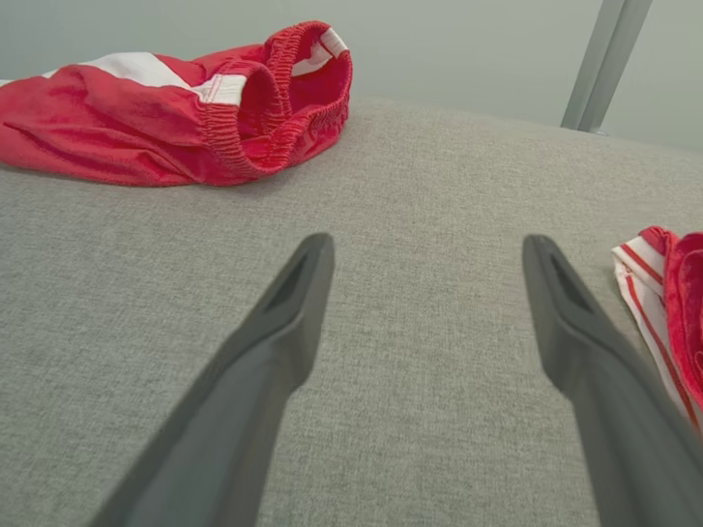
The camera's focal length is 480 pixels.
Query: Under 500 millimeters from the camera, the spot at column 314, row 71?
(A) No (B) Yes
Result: B
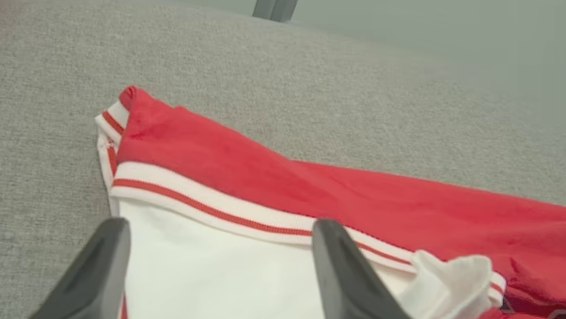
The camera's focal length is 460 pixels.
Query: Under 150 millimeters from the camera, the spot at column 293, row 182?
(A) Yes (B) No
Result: B
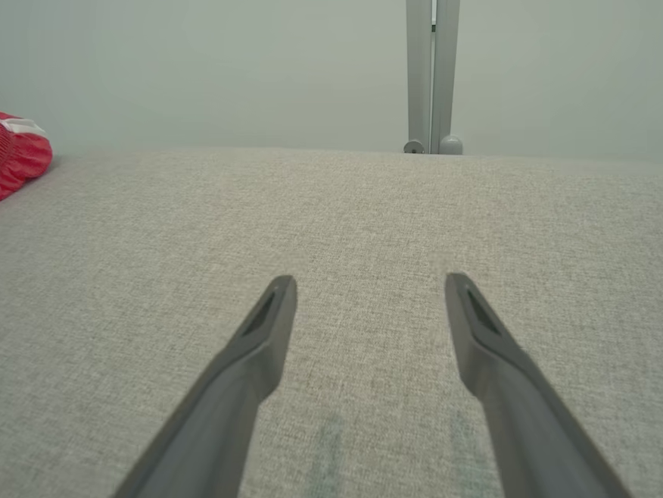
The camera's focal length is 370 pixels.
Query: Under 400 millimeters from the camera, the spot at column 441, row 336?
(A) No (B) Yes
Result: B
